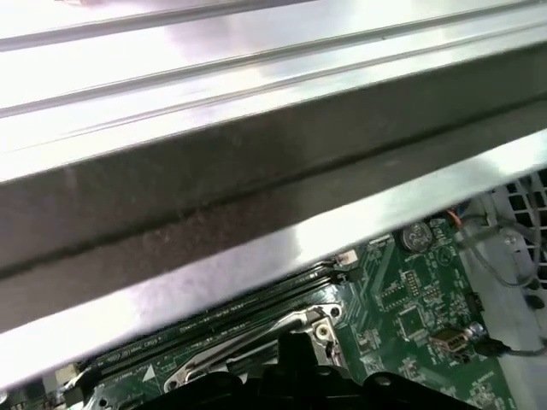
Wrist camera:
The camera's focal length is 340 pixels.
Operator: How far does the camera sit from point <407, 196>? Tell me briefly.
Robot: 1.7 inches, roughly.
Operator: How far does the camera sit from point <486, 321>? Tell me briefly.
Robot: Roughly 9.3 inches.
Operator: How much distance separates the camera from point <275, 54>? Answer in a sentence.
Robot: I'd say 8.9 inches.
